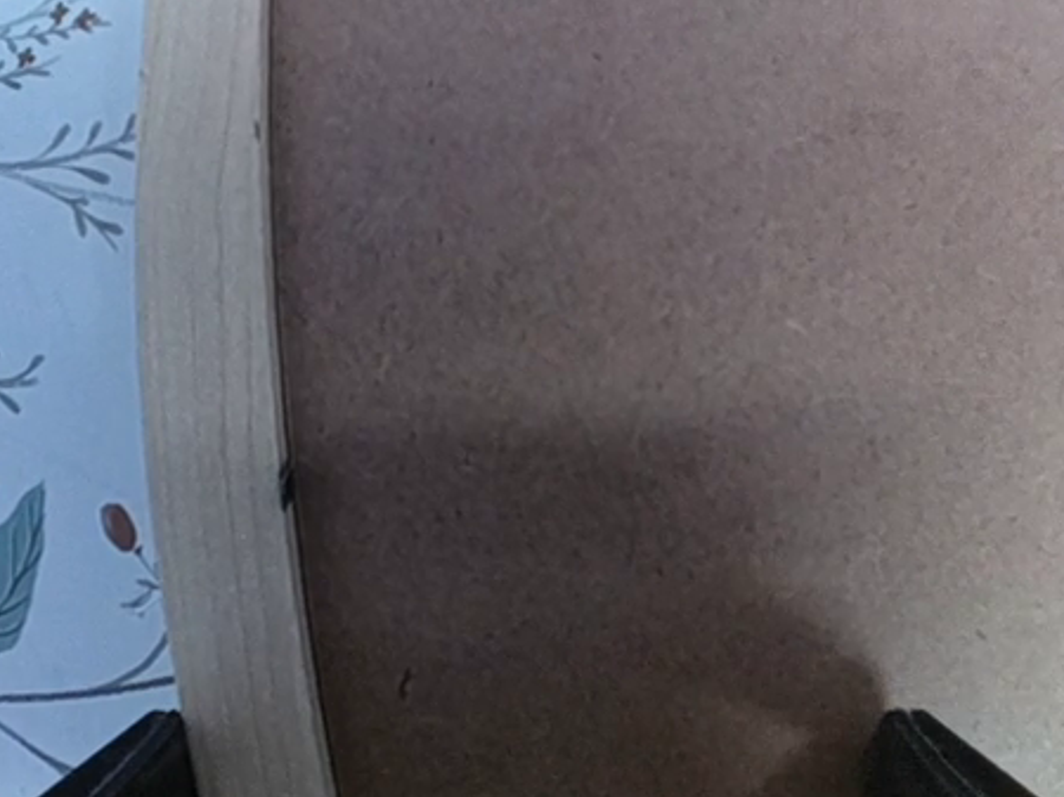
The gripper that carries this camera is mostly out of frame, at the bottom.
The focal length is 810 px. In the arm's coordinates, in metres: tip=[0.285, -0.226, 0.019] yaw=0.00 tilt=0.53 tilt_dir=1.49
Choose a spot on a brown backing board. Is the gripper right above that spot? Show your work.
Brown backing board: at (786, 206)
Where the gripper would land: (535, 747)
Error right in the image ≈ 0.035 m
Error up in the image ≈ 0.074 m
Image right, in the arm's axes = (cos(yaw), sin(yaw)) = (cos(0.00), sin(0.00)) = (1.000, 0.000)
Image up, in the arm's axes = (-sin(yaw), cos(yaw)) = (0.000, 1.000)
Move = error right × image right + error up × image up = 0.035 × (1.000, 0.000) + 0.074 × (0.000, 1.000) = (0.035, 0.074) m
Target = tip + move = (0.285, -0.226) + (0.035, 0.074) = (0.320, -0.152) m
Length of the move = √(0.035² + 0.074²) = 0.082 m
Lined up (within 0.02 m)? 0.082 ≥ 0.02, so no
